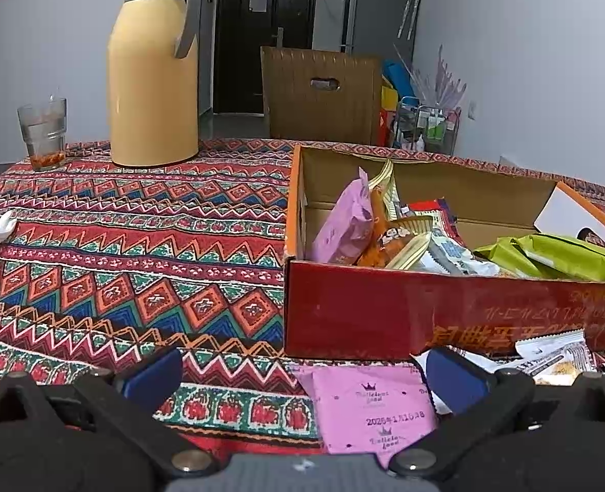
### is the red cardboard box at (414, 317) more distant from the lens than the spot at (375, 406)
Yes

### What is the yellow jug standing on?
the patterned tablecloth

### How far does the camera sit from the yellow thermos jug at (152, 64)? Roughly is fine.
0.45 m

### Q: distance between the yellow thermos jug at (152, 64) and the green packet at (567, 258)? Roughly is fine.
0.52 m

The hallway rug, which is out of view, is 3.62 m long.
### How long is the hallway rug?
The hallway rug is 3.62 m long.

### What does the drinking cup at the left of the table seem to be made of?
It seems to be made of clear glass or clear plastic.

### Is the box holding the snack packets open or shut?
The box is open at the top.

